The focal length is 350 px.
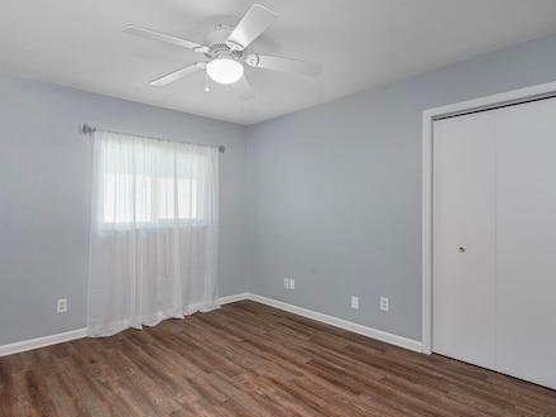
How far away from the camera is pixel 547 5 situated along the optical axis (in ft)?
7.38

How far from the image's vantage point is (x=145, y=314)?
3.71 m

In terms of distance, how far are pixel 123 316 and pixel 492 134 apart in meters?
3.82

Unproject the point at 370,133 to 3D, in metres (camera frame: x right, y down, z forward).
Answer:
(0.91, -0.74, 3.58)

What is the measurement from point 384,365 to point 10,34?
3.72 meters

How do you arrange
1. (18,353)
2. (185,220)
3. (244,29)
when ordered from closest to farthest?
(244,29), (18,353), (185,220)

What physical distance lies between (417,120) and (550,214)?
1260 mm

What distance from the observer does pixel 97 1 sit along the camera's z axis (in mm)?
2016

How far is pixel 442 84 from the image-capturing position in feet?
10.2

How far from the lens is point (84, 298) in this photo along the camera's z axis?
334 cm

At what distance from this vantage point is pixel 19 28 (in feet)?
7.39

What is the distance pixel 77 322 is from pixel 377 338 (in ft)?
9.88

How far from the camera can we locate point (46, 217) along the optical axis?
10.2ft

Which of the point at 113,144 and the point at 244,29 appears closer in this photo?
the point at 244,29

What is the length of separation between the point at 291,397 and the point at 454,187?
2157mm

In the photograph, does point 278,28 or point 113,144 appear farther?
point 113,144

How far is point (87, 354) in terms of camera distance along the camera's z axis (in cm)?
290

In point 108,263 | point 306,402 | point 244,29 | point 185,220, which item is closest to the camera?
point 244,29

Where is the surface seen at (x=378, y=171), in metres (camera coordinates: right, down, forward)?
(0.97, -0.35, 3.51)

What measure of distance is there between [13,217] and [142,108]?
173 cm

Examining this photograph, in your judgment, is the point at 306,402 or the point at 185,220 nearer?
the point at 306,402

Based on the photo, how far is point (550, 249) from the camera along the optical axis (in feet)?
8.46

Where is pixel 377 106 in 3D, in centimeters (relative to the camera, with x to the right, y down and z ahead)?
(95, -98, 354)
